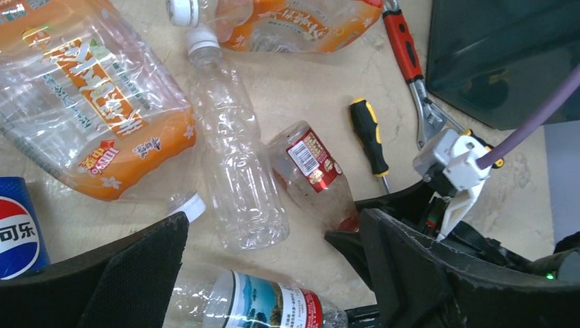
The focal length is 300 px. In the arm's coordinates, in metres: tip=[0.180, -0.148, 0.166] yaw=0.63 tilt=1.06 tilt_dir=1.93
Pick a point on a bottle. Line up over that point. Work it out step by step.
Bottle: at (250, 214)
Going straight down, the gripper lands at: (227, 213)
Gap right in the image ≈ 0.017 m
Gap up in the image ≈ -0.002 m
Image right, in the arm's axes = (cos(yaw), sin(yaw)) = (cos(0.63), sin(0.63)) = (0.808, 0.589)
Image up, in the arm's axes = (-sin(yaw), cos(yaw)) = (-0.589, 0.808)
Move = gap right · image right + gap up · image up = 0.017 · (0.808, 0.589) + (-0.002) · (-0.589, 0.808) = (0.015, 0.008) m
Target = tip + move = (0.180, -0.148) + (0.015, 0.008) = (0.195, -0.140) m
Length of the move = √(0.015² + 0.008²) = 0.017 m
Already lined up (within 0.02 m)? 0.017 < 0.02, so yes
